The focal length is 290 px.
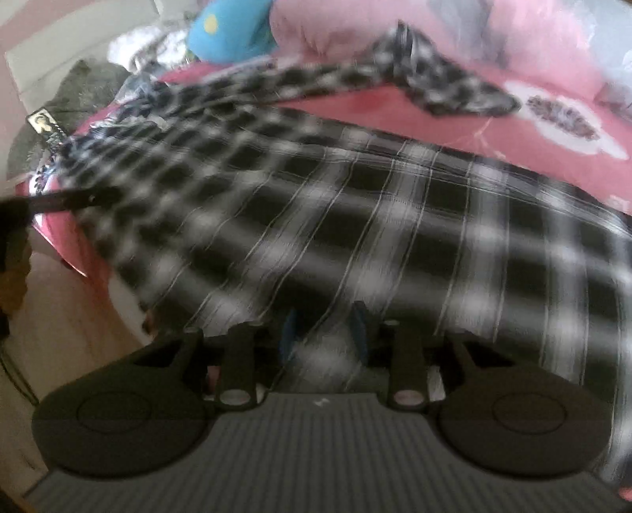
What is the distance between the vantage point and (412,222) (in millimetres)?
193

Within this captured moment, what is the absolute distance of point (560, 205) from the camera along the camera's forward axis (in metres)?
0.180

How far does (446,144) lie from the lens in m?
0.275

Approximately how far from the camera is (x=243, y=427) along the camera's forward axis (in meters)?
0.047

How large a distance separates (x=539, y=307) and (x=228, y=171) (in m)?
0.271

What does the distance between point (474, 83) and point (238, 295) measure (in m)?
0.443

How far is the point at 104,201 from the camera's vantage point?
10.46 inches

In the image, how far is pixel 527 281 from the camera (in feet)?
0.490

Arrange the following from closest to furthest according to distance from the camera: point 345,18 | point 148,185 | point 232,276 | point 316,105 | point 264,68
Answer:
point 232,276
point 148,185
point 316,105
point 345,18
point 264,68

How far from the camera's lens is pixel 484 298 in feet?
0.487

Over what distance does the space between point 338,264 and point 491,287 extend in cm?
9.4

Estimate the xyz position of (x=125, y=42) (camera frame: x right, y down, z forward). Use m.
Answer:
(-0.610, -0.622, 0.594)

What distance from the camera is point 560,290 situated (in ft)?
0.459

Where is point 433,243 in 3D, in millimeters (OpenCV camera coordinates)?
(70, 0, 179)

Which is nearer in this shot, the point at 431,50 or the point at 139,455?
the point at 139,455

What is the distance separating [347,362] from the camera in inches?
5.53

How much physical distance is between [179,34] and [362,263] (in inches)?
40.69

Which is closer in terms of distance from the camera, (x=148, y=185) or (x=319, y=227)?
(x=319, y=227)

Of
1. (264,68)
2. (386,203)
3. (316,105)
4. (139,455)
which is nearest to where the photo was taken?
(139,455)

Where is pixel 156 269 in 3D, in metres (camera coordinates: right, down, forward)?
(-0.122, 0.019, 0.192)

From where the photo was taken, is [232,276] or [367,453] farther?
[232,276]

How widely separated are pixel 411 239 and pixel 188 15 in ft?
4.199

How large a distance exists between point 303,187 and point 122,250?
0.544ft
